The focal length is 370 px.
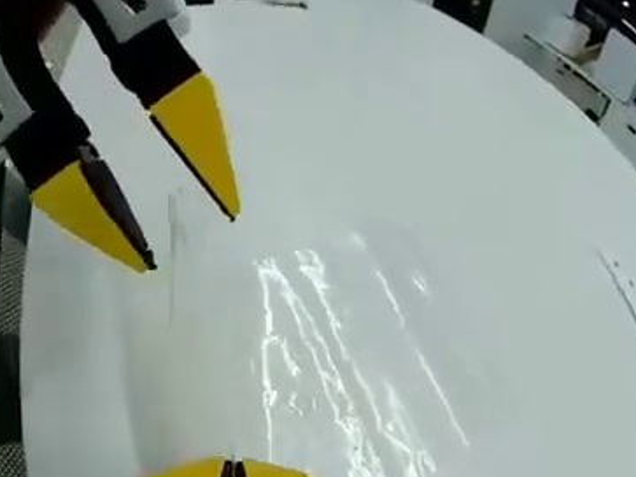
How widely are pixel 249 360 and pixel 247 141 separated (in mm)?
214

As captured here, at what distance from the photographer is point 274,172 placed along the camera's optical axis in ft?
1.029

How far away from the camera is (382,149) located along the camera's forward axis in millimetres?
375

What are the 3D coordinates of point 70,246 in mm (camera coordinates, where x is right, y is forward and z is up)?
(-175, 222, -2)

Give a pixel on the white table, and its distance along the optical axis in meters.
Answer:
(491,128), 0.495 meters

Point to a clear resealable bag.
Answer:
(342, 348)

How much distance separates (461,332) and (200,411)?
18.4 cm

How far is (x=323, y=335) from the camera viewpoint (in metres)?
0.223

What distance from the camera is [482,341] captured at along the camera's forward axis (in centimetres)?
24.8

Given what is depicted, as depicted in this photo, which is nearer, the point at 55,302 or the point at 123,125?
the point at 55,302

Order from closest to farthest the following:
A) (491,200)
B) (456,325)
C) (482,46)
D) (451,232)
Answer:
(456,325), (451,232), (491,200), (482,46)

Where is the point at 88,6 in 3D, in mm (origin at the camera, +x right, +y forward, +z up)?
(-68, 87, 81)

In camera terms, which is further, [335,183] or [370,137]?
[370,137]

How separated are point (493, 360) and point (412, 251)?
0.343ft

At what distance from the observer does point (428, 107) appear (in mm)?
477

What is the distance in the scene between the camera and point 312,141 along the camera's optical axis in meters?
0.358

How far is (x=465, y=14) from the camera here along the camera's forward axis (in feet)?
6.518

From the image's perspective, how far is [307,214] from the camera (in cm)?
28.8

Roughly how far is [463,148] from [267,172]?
0.847 ft
